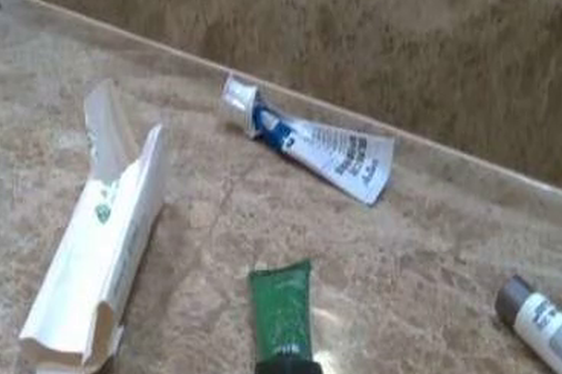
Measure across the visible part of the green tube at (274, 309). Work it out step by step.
Physical span ≈ 3.1 cm
Opposite edges: (254, 310), (309, 309)
Span in pixels = √((309 − 254)² + (310 − 309)²) = 55 px
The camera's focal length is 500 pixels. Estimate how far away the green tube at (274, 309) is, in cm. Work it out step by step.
Distance = focal length × physical span / span in pixels = 500 × 3.1 / 55 = 28.2 cm
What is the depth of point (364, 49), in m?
0.439
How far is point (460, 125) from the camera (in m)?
0.412
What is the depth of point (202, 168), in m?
0.383
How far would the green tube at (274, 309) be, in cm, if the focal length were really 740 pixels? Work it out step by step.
Distance = focal length × physical span / span in pixels = 740 × 3.1 / 55 = 41.7 cm
